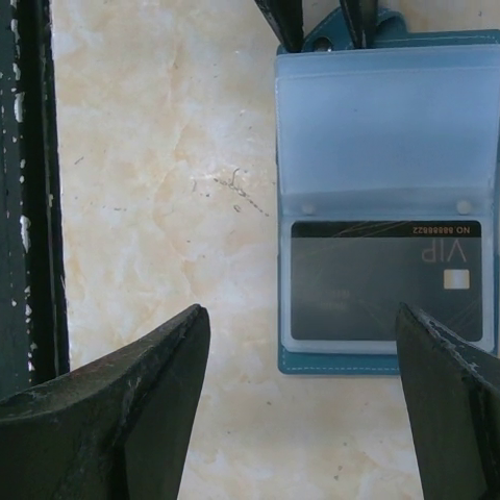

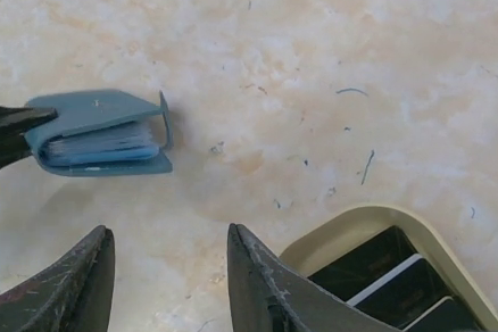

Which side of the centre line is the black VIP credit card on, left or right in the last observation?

Right.

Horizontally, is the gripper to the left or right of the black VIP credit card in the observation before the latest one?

Left.

